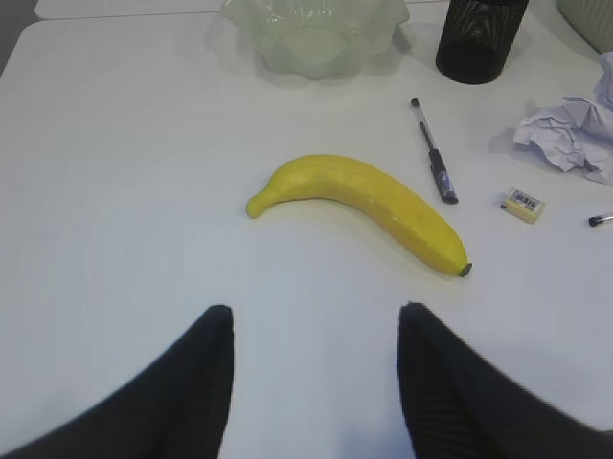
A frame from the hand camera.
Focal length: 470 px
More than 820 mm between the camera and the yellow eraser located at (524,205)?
no
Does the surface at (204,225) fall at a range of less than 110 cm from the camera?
yes
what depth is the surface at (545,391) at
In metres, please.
approx. 0.337 m
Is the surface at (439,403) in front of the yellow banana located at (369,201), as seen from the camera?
yes
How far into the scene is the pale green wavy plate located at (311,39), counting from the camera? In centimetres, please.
approx. 60.4 cm
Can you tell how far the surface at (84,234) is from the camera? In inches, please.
approx. 16.4 in
